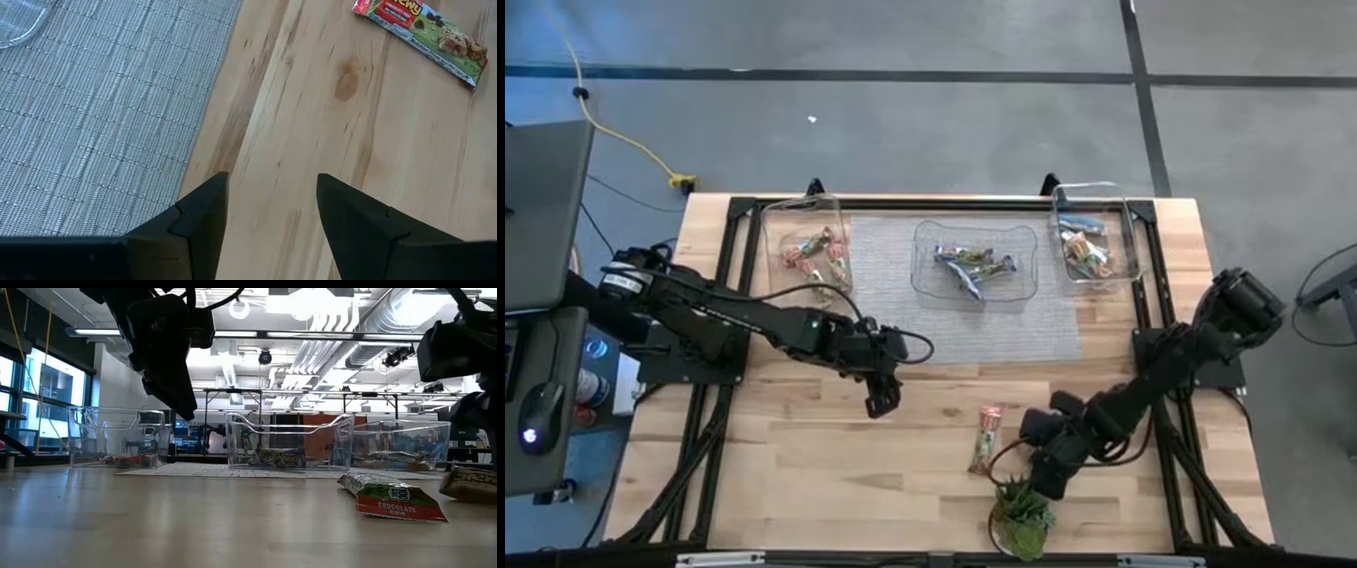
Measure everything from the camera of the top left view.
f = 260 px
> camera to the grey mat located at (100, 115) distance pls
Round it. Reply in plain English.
Somewhere near 18 centimeters.
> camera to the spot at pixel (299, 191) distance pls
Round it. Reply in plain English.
Somewhere near 19 centimeters.
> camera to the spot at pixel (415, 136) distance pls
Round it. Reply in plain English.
Somewhere near 21 centimeters.
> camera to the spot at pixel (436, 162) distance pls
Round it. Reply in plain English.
Somewhere near 21 centimeters.
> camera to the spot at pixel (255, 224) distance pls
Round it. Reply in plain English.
Somewhere near 18 centimeters.
